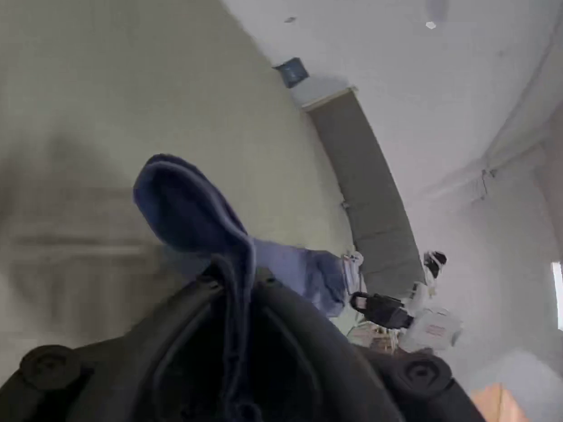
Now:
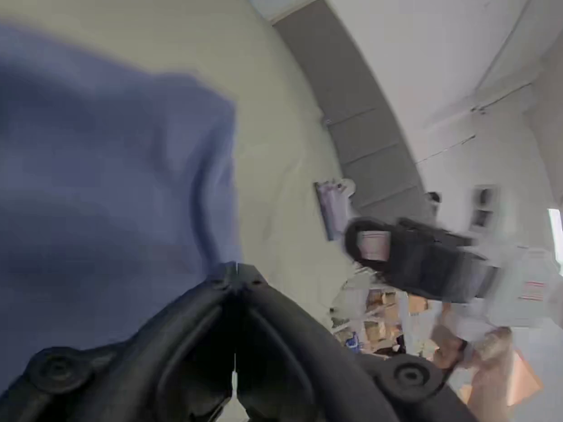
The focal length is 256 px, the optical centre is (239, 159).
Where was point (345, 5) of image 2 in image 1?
[369, 93]
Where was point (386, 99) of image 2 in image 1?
[395, 188]
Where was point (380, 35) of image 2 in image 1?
[397, 115]
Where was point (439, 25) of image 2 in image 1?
[451, 103]
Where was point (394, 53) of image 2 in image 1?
[408, 128]
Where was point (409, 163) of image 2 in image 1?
[408, 241]
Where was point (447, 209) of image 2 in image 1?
[453, 268]
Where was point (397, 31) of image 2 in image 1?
[413, 111]
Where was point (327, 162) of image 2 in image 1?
[344, 238]
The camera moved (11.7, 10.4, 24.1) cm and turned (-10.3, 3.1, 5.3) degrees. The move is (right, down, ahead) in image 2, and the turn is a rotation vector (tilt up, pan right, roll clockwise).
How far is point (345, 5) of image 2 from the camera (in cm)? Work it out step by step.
In image 1: (369, 93)
Lens distortion: too large to triangulate
Depth ≈ 122.7 cm
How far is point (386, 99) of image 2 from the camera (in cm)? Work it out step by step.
In image 1: (395, 188)
Lens distortion: too large to triangulate
Depth ≈ 85.1 cm
